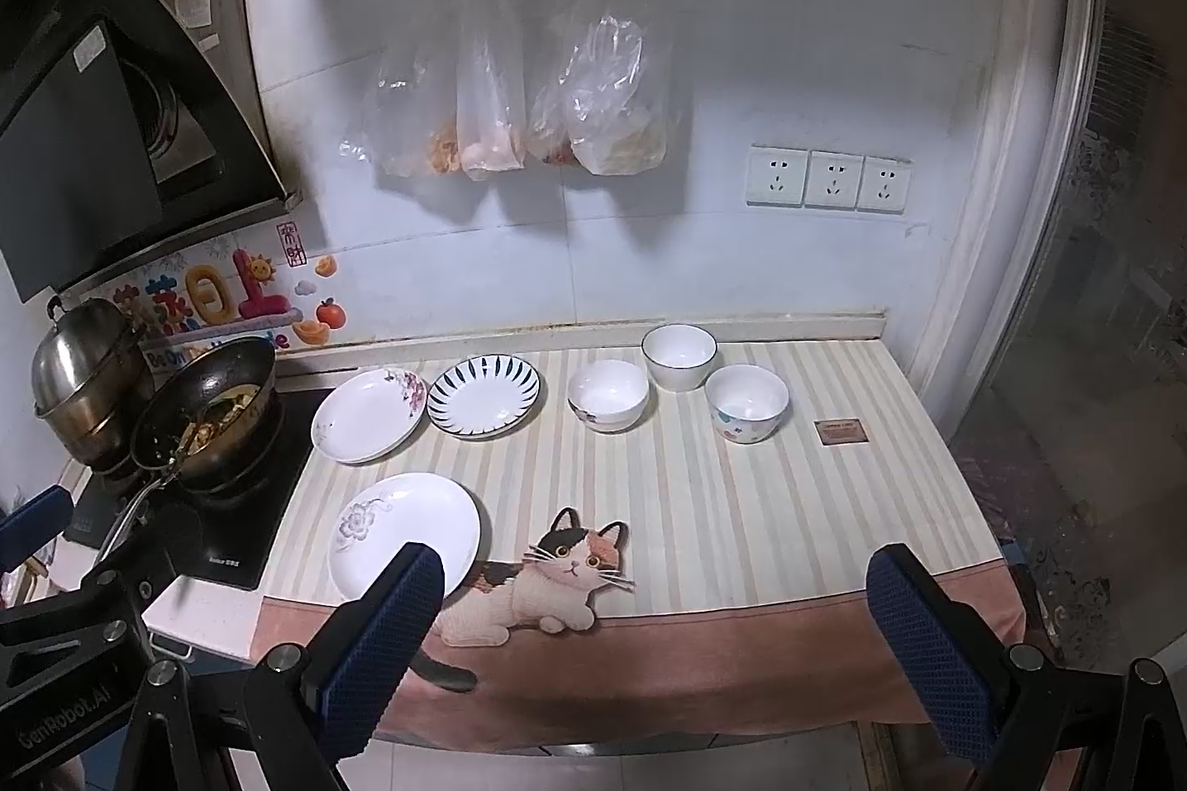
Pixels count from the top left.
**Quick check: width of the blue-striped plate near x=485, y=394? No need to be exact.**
18 centimetres

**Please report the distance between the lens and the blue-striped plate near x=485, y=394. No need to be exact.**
77 centimetres

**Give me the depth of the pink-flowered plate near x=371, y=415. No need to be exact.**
74 centimetres

